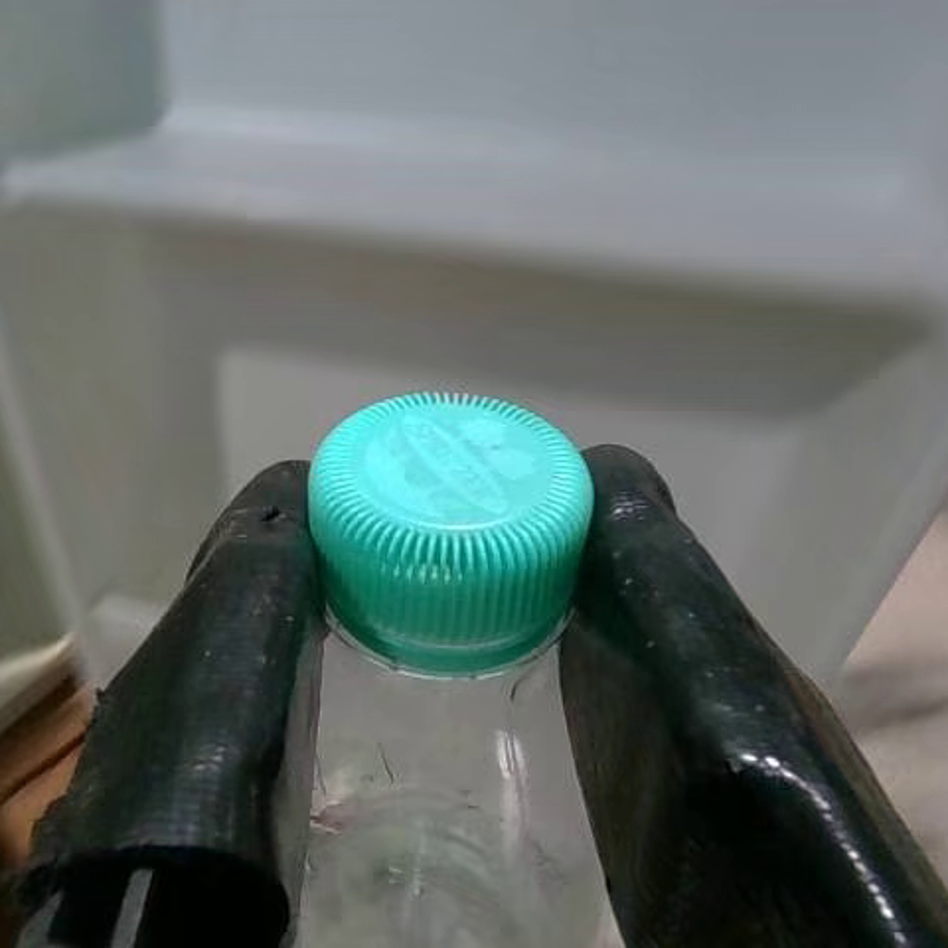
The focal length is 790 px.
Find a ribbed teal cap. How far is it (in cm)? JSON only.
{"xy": [449, 502], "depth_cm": 7.9}
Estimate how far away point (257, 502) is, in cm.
8.9
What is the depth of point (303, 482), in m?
0.093
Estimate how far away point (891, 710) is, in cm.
88.6
